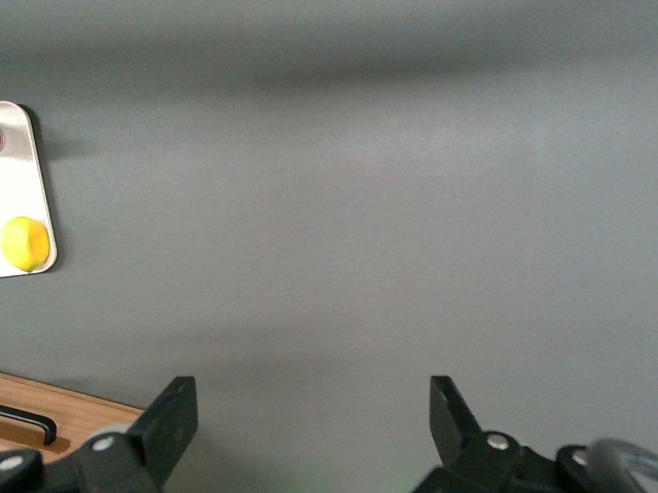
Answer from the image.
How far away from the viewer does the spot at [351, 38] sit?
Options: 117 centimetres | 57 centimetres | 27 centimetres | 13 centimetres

57 centimetres

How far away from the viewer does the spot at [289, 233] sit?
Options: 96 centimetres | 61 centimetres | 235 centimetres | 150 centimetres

61 centimetres

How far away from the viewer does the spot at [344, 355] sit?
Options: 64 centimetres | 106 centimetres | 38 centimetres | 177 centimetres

64 centimetres

